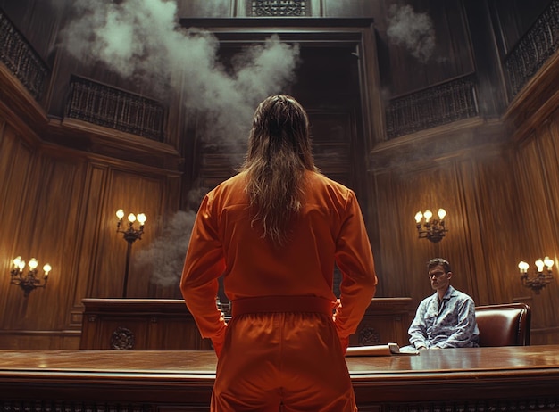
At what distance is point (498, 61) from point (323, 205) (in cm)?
682

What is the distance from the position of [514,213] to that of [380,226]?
1924 mm

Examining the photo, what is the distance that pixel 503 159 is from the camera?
633 centimetres

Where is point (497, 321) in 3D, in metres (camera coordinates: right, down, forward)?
(1.53, 0.81, 3.00)

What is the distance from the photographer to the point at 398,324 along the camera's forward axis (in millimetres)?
4543

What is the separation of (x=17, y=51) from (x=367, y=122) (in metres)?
5.51

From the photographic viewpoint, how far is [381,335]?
4.51 m

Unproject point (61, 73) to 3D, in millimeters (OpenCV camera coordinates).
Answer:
(-3520, -2138, 6922)

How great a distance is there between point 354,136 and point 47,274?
5597 millimetres

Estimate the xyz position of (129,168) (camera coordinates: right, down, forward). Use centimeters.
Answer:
(-246, -62, 703)

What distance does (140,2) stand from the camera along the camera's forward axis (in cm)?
782

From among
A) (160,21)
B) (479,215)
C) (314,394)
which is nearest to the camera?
(314,394)

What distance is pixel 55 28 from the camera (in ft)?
23.5

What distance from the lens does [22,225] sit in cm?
593

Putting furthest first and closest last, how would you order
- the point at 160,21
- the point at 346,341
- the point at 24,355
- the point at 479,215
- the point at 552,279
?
the point at 160,21 > the point at 479,215 > the point at 552,279 > the point at 24,355 > the point at 346,341

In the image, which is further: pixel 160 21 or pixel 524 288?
pixel 160 21

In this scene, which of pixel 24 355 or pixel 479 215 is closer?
pixel 24 355

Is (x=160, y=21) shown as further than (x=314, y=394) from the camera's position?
Yes

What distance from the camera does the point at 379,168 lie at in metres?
7.23

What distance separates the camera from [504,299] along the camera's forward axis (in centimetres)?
595

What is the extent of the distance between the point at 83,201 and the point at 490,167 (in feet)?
20.1

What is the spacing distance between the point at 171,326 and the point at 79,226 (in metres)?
2.90

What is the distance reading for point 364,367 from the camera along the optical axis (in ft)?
5.16
